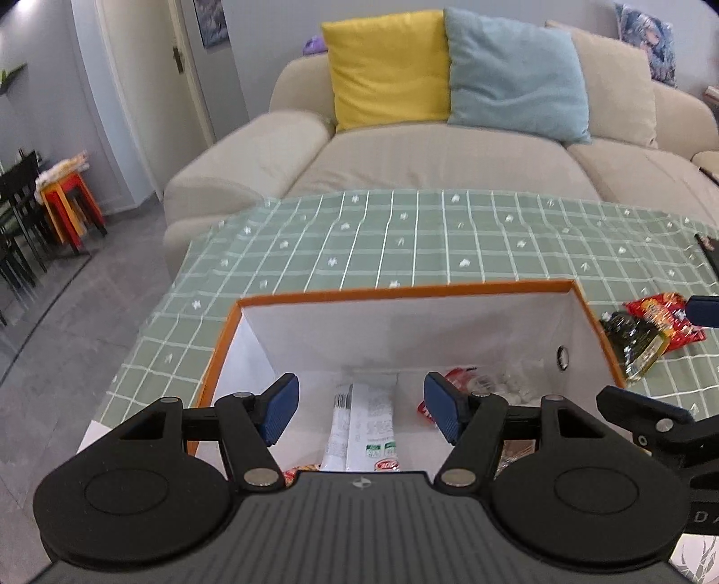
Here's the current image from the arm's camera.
Please give distance of the dark green packet at (638, 342) from the spot at pixel (379, 366). Measure in centimetres. No need to be exact. Tell me briefly. About 30 centimeters.
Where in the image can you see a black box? I can't spot any black box.
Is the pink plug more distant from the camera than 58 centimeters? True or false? I can't see the pink plug here.
